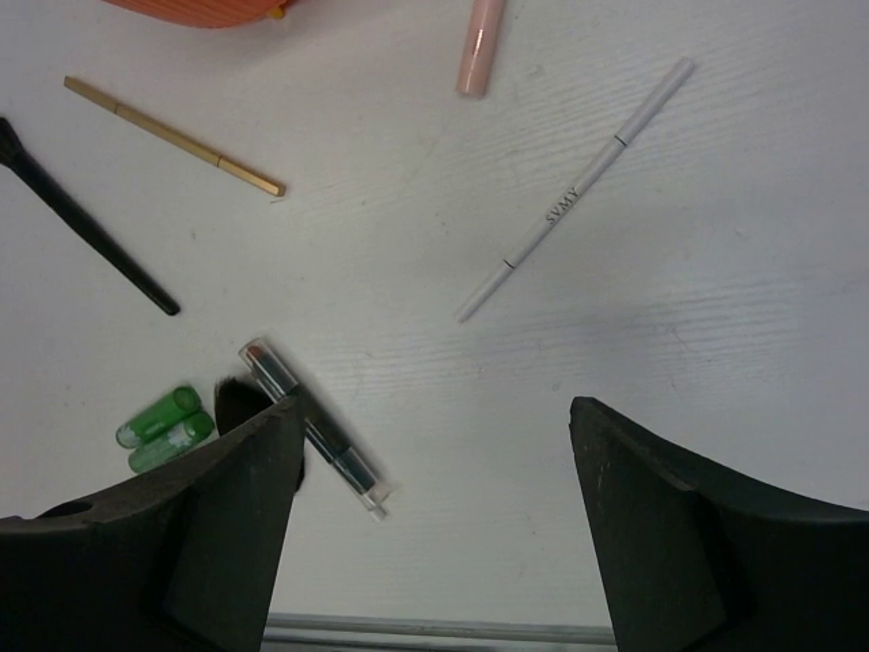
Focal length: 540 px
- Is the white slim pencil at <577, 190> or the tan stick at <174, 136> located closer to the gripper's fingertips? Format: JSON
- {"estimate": "white slim pencil"}
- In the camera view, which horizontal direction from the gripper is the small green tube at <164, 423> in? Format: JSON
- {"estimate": "left"}
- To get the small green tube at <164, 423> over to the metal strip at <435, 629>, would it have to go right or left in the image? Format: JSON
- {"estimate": "right"}
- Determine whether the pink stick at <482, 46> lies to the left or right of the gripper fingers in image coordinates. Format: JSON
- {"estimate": "right"}
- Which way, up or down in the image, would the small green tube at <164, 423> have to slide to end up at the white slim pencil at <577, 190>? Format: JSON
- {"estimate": "up"}
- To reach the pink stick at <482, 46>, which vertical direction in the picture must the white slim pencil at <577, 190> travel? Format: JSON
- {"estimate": "up"}
